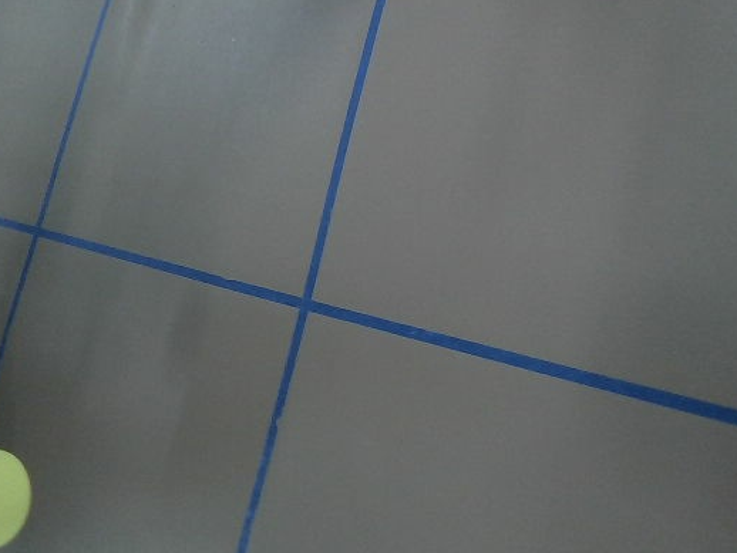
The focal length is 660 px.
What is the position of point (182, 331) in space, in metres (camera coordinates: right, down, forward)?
(-0.180, 0.054, 0.646)

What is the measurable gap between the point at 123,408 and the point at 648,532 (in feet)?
1.610

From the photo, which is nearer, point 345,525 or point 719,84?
point 719,84

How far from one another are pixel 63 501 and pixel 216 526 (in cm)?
20.3

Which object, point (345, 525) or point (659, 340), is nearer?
point (659, 340)

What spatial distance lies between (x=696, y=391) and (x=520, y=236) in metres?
0.162

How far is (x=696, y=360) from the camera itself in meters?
0.426

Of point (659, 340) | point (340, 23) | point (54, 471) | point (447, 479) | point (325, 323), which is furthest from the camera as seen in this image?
point (54, 471)

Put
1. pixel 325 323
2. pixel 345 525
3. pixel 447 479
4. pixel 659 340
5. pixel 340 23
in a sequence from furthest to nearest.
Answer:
pixel 340 23 > pixel 325 323 > pixel 345 525 > pixel 447 479 > pixel 659 340

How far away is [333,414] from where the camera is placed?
1.804 feet

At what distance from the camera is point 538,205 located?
495 millimetres

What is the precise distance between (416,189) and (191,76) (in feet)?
1.025

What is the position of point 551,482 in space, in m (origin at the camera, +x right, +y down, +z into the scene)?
(0.127, 0.144, 0.458)

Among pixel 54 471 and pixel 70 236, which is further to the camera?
pixel 70 236

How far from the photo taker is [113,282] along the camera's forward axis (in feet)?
2.316

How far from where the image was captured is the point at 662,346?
0.437 metres

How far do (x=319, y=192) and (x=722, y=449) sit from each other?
375 mm

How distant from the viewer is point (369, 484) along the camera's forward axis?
52.3 cm

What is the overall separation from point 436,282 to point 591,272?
121 mm

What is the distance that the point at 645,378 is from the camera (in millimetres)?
439

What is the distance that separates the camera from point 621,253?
18.10 inches

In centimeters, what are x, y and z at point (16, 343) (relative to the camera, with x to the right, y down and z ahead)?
(-40.2, 7.6, 76.6)

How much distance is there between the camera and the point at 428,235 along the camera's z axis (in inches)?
21.08
